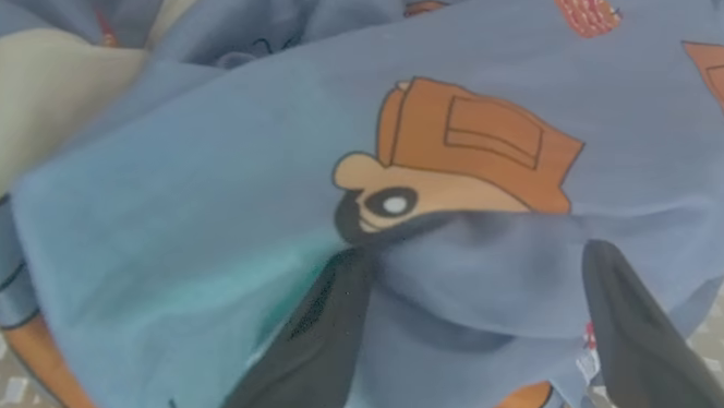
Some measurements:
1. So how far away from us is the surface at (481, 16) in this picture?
11.4 cm
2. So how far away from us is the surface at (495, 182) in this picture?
9.9 cm
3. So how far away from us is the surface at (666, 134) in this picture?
10.7 cm
